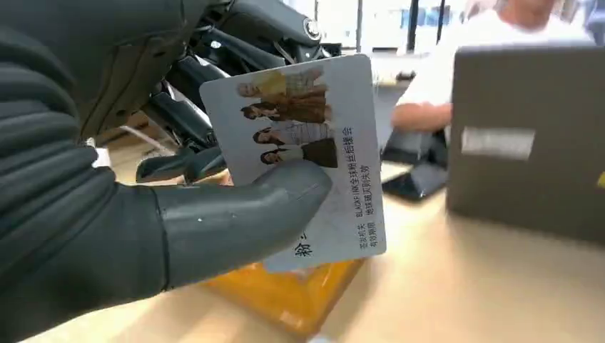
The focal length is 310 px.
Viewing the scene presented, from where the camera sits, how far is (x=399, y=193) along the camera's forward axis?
19.65 inches
